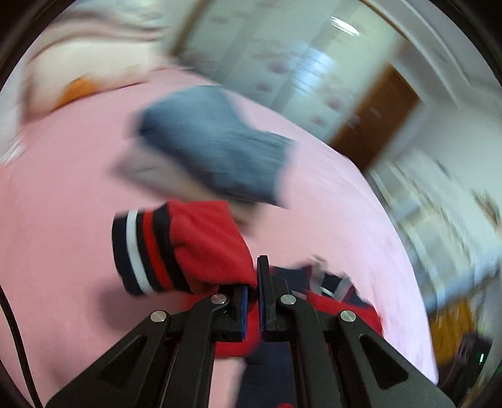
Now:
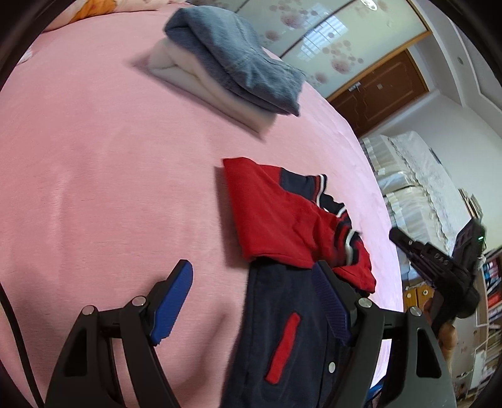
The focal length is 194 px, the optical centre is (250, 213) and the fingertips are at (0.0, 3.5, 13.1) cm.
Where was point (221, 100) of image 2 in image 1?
[203, 200]
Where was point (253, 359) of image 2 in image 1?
out of view
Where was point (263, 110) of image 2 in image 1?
[245, 203]
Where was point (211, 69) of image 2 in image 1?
[187, 172]
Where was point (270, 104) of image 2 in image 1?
[248, 201]
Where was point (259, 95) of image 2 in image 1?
[234, 193]
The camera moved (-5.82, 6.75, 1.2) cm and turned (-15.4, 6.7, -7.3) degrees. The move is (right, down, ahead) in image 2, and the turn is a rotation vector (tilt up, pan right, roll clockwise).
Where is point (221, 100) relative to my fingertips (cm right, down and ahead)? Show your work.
In image 1: (203, 200)
Lens distortion: too large to triangulate
Depth by eye ≈ 26.4 cm
Right of the camera ≈ -4.6 cm
Down from the camera ≈ -17.6 cm
Offset = (right, down, depth) - fingertips = (-4.6, -17.6, 26.4) - (0.0, 3.5, 13.1) = (-4.6, -21.1, 13.3) cm
Between the fingers? no
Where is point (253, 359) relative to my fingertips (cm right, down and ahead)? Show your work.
In image 1: out of view, so can't triangulate
Depth by eye ≈ 13.0 cm
Right of the camera ≈ 0.3 cm
Down from the camera ≈ 12.4 cm
Offset = (right, down, depth) - fingertips = (0.3, 12.4, 13.0) - (0.0, 3.5, 13.1) = (0.3, 8.9, -0.1) cm
Between the fingers? no
